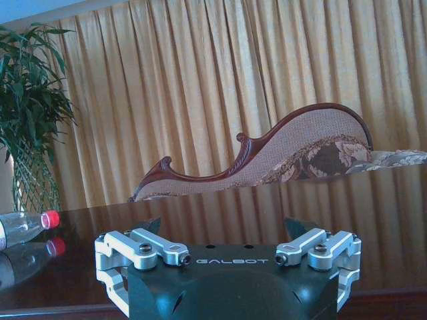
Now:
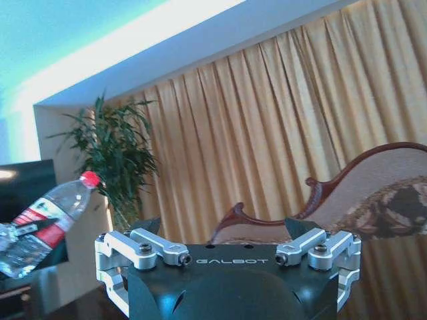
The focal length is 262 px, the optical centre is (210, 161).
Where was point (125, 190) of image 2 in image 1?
[29, 137]
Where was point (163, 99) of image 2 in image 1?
[86, 35]
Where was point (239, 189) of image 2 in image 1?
[169, 144]
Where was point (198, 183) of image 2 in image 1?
[124, 136]
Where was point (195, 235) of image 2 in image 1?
[119, 192]
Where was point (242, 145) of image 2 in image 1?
[175, 97]
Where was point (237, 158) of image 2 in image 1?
[169, 111]
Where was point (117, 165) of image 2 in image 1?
[18, 105]
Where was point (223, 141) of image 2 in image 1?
[154, 91]
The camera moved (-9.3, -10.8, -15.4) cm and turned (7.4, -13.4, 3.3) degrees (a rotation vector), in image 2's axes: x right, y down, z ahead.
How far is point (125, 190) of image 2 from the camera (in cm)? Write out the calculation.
Match in image 1: (29, 137)
Lens distortion: small
Without the rotation = (29, 137) rotated by (-7.4, 13.4, -3.3) degrees = (108, 179)
Disparity in x = 108 − 125 = -17 px
Pixels from centre = 108 − 210 = -102 px
Depth = (focal length × move right − pixels from centre × move ahead) / disparity = (262 × (-9.3) − (-102) × (-15.4)) / (-17) = (-2436.6 − 1570.8) / (-17) = -4007.4 / (-17) = 235.7 cm
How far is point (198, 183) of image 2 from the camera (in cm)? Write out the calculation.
Match in image 1: (124, 136)
Lens distortion: small
Without the rotation = (124, 136) rotated by (-7.4, 13.4, -3.3) degrees = (188, 173)
Disparity in x = 188 − 198 = -10 px
Pixels from centre = 188 − 210 = -22 px
Depth = (focal length × move right − pixels from centre × move ahead) / disparity = (262 × (-9.3) − (-22) × (-15.4)) / (-10) = (-2436.6 − 338.8) / (-10) = -2775.4 / (-10) = 277.5 cm
